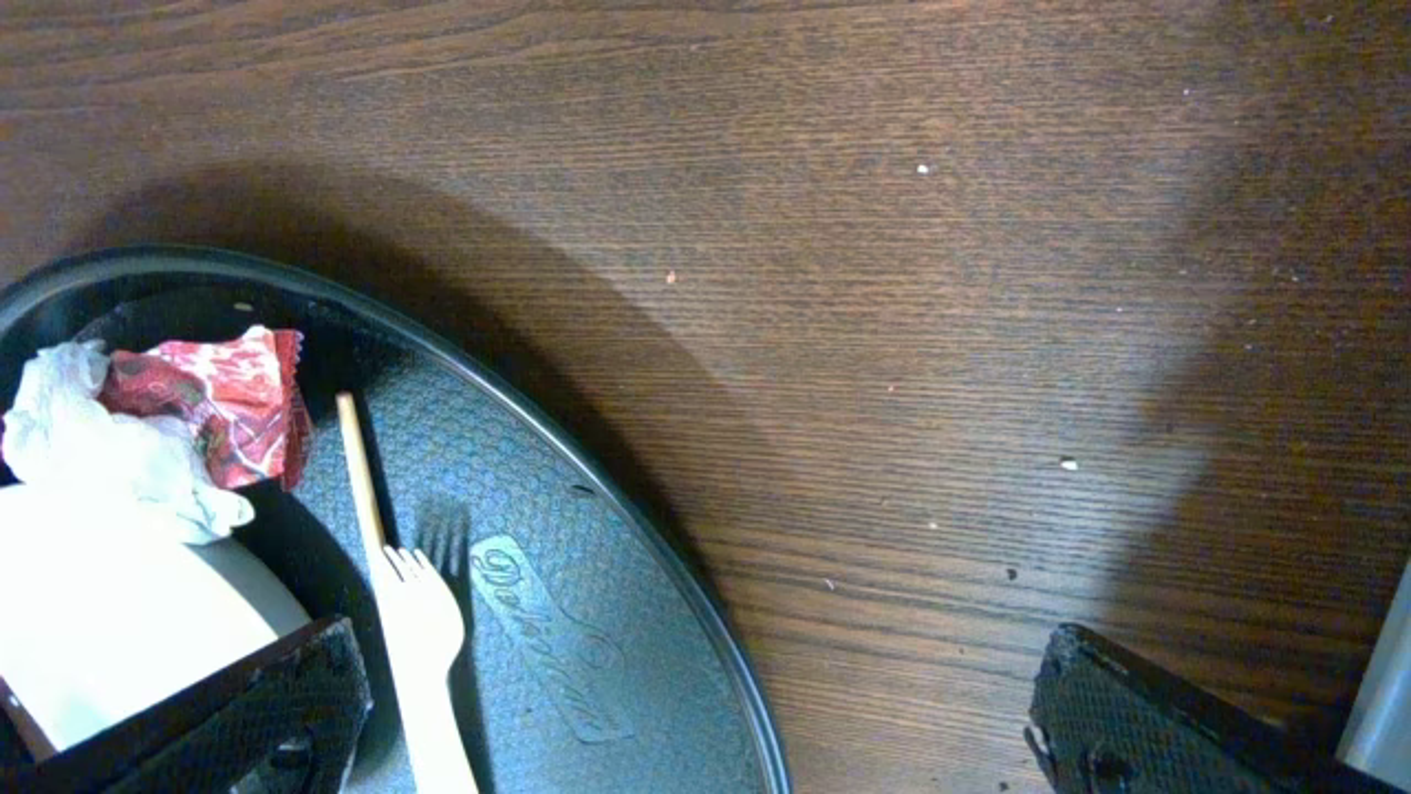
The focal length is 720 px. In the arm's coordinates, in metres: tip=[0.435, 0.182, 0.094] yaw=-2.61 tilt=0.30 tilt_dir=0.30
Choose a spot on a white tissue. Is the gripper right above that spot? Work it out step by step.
White tissue: at (84, 453)
Spot straight below the gripper: (814, 397)
Offset right in the picture: about -0.239 m
Offset up in the picture: about -0.038 m
Picture right, in the arm's axes = (cos(yaw), sin(yaw)) = (cos(-2.61), sin(-2.61)) = (-0.862, -0.507)
Picture up, in the arm's axes = (-sin(yaw), cos(yaw)) = (0.507, -0.862)
Move = offset right * picture right + offset up * picture up = -0.239 * (-0.862, -0.507) + (-0.038) * (0.507, -0.862) = (0.187, 0.154) m
Target = tip + move = (0.435, 0.182) + (0.187, 0.154) = (0.622, 0.336) m
Length of the move = sqrt(0.187^2 + 0.154^2) = 0.242 m
Lined up (within 0.02 m)? 0.242 >= 0.02, so no
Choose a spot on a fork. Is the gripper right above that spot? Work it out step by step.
Fork: at (419, 614)
Spot straight below the gripper: (814, 397)
Offset right in the picture: about -0.133 m
Offset up in the picture: about -0.096 m
Picture right, in the arm's axes = (cos(yaw), sin(yaw)) = (cos(-2.61), sin(-2.61)) = (-0.862, -0.507)
Picture up, in the arm's axes = (-sin(yaw), cos(yaw)) = (0.507, -0.862)
Move = offset right * picture right + offset up * picture up = -0.133 * (-0.862, -0.507) + (-0.096) * (0.507, -0.862) = (0.066, 0.150) m
Target = tip + move = (0.435, 0.182) + (0.066, 0.150) = (0.501, 0.332) m
Length of the move = sqrt(0.066^2 + 0.150^2) = 0.164 m
Lined up (within 0.02 m)? 0.164 >= 0.02, so no
